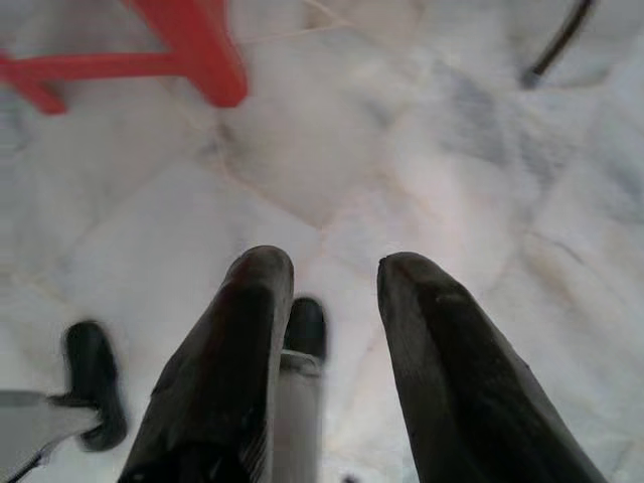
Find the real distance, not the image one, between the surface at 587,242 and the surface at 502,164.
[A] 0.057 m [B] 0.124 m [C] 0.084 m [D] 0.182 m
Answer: [D]
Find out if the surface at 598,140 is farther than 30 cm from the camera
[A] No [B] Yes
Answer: [B]
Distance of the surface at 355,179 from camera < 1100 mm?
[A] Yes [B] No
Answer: [A]
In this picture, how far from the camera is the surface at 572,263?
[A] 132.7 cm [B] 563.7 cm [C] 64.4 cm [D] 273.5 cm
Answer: [C]
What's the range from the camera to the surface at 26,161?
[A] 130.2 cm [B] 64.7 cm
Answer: [B]
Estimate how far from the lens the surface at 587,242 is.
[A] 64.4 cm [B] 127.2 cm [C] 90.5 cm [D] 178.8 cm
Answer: [A]
